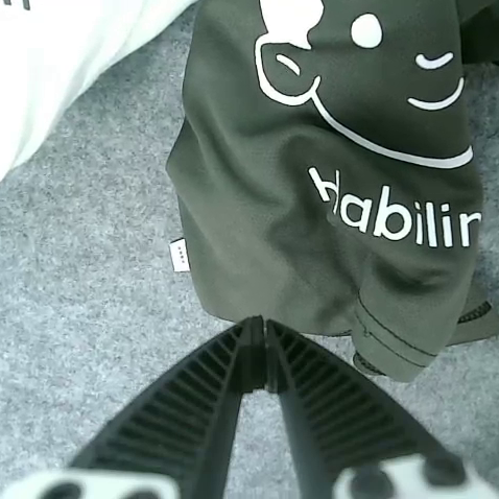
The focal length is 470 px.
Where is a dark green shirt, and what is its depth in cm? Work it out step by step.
Position in the image: (326, 155)
Edges: (181, 91), (480, 183)
Size in the image = sqrt((480 - 181)^2 + (183 - 91)^2) = 313 px
Real size: about 10.4 cm
Depth = focal length * real size / size in the image = 470 * 10.4 / 313 = 15.6 cm
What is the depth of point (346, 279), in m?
0.172
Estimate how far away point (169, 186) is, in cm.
18.2
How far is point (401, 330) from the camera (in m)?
0.163
